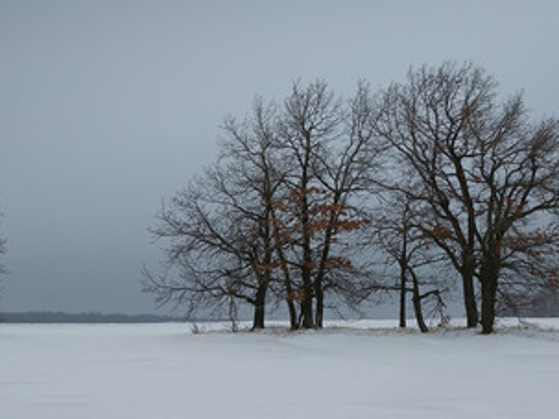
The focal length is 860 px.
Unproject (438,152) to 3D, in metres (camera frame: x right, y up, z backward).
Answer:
(5.58, 2.00, -29.79)

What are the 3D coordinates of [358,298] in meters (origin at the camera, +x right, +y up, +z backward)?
(2.99, -3.28, -31.86)

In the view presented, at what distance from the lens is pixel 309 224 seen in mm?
31418

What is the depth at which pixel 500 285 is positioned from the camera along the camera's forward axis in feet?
99.0

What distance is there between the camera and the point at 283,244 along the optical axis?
31.8 metres

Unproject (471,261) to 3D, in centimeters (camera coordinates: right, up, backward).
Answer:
(651, -174, -2876)

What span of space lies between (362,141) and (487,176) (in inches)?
212

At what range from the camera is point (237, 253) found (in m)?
32.6

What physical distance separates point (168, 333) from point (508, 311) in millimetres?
15012

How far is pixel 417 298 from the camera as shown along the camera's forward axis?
3037 centimetres

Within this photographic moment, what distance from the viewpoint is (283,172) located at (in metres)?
33.3

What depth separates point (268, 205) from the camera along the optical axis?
3242 cm

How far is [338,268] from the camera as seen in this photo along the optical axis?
32.2 m

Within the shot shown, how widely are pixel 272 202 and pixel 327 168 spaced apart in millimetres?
2495

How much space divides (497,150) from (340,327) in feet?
31.8

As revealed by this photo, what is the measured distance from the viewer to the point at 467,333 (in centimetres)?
2829

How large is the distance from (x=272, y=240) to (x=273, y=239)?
261 mm

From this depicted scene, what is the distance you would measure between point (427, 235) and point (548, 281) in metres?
4.40
